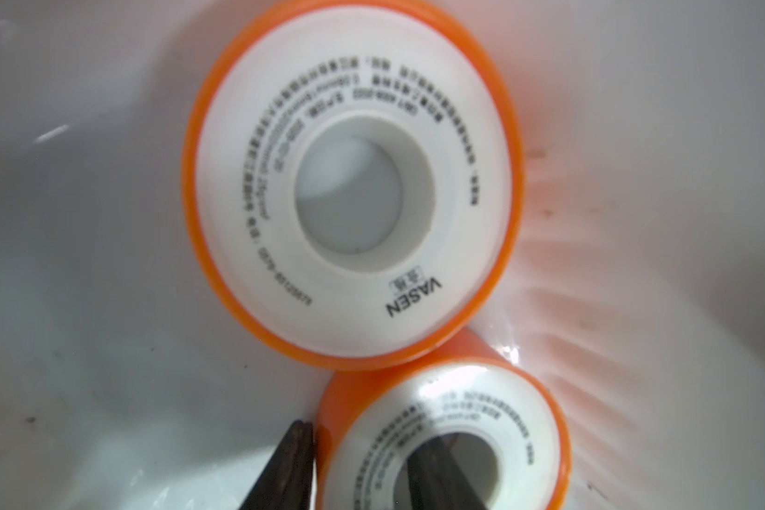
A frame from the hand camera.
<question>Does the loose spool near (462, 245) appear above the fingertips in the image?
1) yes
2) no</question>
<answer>1) yes</answer>
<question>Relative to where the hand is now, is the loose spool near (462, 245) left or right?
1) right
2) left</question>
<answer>1) right</answer>
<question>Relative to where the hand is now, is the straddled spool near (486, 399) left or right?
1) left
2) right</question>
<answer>2) right</answer>
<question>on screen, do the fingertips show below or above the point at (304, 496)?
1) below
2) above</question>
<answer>2) above</answer>
